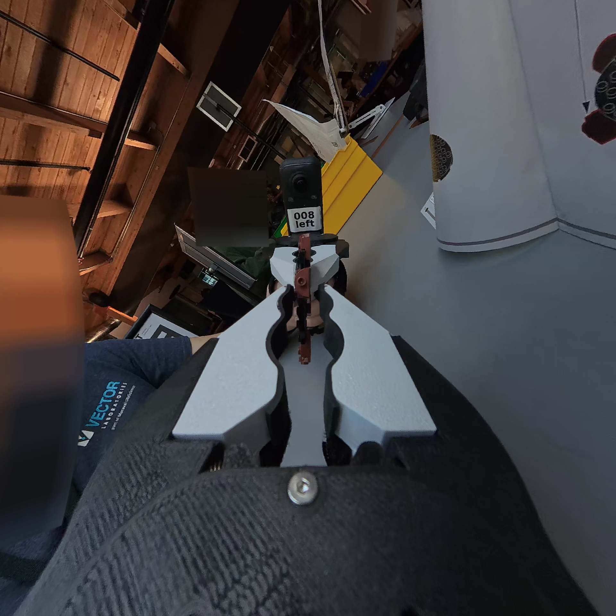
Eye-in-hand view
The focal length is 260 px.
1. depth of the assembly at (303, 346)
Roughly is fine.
15 centimetres
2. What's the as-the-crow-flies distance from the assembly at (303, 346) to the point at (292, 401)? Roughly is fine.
19 centimetres
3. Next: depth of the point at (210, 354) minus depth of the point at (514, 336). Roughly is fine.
-4 centimetres
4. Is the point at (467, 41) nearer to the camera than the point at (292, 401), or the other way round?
the point at (467, 41)
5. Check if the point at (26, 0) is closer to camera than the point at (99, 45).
yep
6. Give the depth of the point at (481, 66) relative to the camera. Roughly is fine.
12 centimetres
